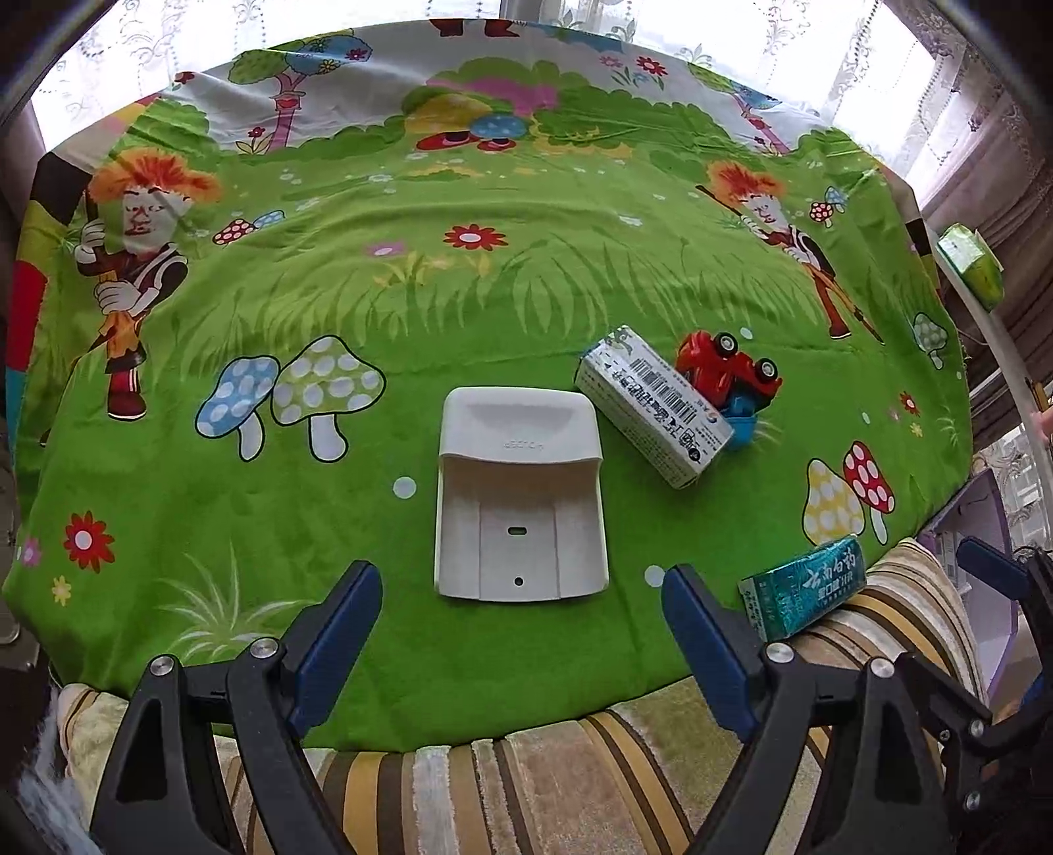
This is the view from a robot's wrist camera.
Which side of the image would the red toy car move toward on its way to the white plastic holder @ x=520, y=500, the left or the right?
Left.
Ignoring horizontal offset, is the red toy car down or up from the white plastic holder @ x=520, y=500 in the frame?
Up.
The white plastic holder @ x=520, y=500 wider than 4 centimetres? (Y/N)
Y.
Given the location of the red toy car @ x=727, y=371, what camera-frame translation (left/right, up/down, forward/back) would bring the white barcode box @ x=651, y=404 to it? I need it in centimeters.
4.5 centimetres right; 1.9 centimetres up; 1.0 centimetres forward.
